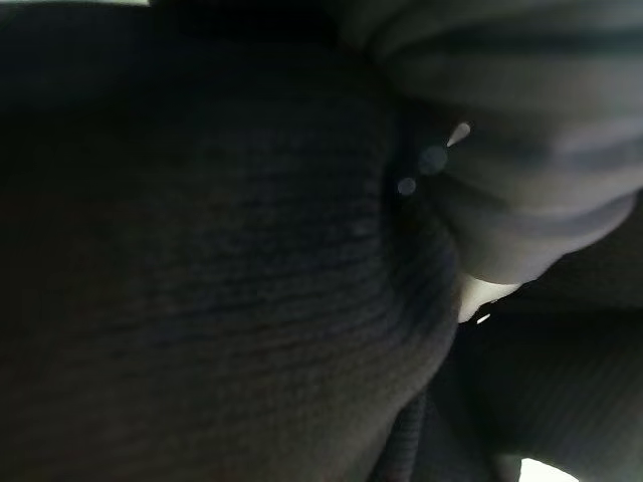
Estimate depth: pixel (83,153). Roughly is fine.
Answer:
0.06m
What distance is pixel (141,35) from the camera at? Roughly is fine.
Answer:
0.05m
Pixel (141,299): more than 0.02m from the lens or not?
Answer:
yes
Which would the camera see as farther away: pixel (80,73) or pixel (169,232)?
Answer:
pixel (80,73)
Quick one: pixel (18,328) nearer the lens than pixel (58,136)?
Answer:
yes
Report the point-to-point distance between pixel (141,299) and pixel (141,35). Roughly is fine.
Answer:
0.04m
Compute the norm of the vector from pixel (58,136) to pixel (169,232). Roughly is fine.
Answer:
0.04m
